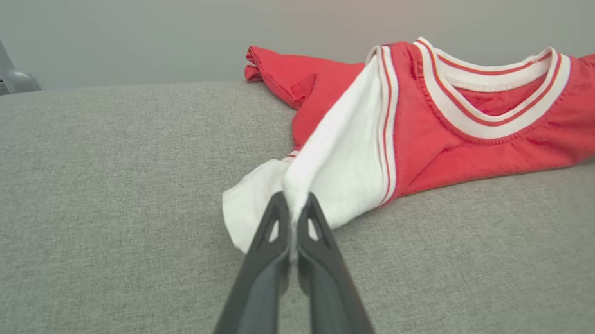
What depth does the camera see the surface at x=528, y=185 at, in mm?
249 millimeters.
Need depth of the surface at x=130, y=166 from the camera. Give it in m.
0.210 meters.
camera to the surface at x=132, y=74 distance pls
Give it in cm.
51.1 centimeters.
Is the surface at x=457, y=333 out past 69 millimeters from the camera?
Yes.
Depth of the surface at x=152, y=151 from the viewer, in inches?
8.7 inches.
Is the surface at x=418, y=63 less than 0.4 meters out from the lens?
Yes.
